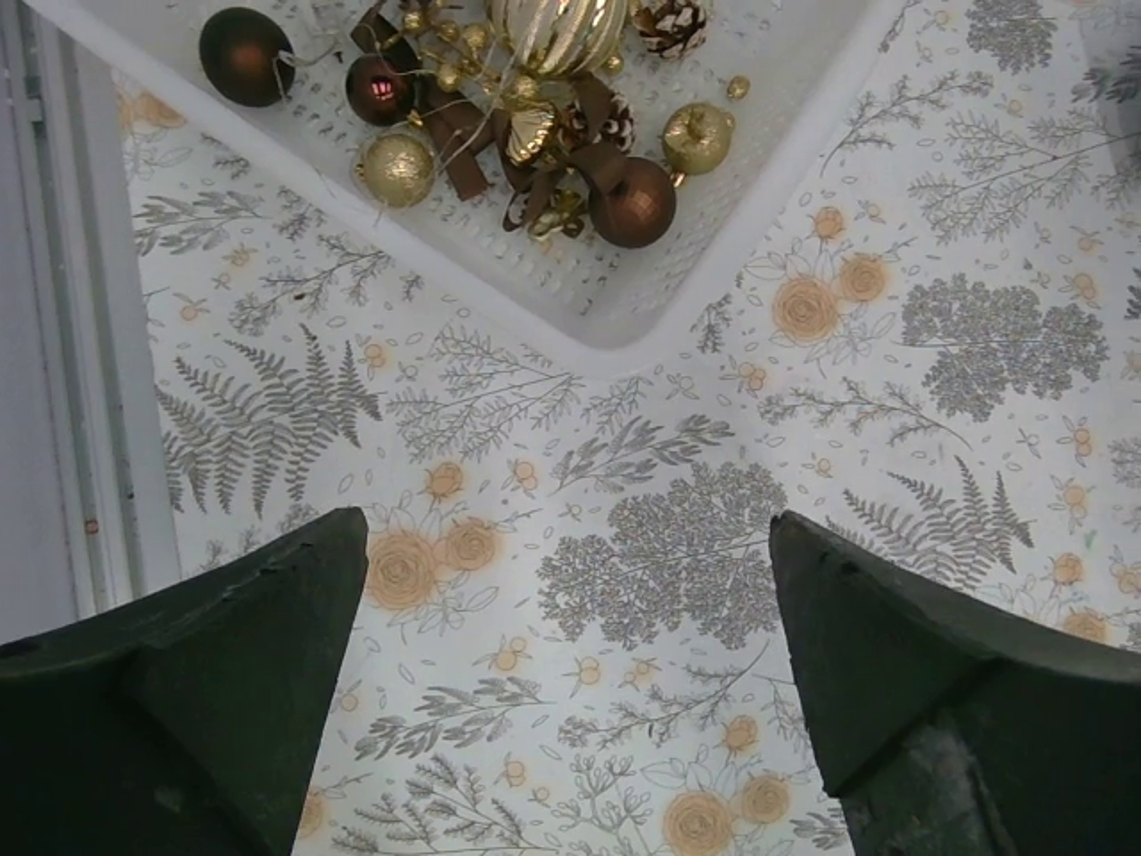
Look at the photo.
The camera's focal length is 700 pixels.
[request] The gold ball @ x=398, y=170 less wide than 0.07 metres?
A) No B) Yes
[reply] B)
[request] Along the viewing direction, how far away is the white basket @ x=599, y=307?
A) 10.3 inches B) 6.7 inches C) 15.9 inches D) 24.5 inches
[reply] C)
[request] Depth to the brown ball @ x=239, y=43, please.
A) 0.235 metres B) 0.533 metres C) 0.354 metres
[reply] C)
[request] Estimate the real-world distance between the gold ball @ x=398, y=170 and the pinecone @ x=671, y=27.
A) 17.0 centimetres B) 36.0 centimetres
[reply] A)
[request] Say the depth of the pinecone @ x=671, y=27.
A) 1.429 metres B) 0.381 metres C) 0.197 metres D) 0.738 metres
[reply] B)
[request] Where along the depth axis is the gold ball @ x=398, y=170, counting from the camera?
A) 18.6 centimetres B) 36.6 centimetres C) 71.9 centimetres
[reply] B)
